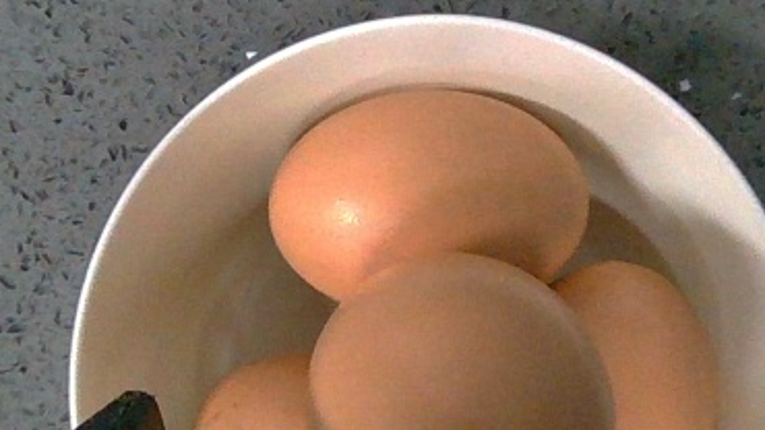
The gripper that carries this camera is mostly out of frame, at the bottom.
[request] What distance is the bowl at (193, 296) from the camera at?
[reply] ~0.153 metres
[request] How far laterally do the gripper fingers have to travel to be aligned with the bowl at (193, 296)?
[reply] left 0.050 metres
[request] which way to nudge the arm for the smooth orange-brown oval egg at (648, 333), left or right
[reply] right
[request] How much further along its pointing direction must the tool tip go to reach the level of the smooth orange-brown oval egg at (648, 333)?
[reply] ~0.035 metres
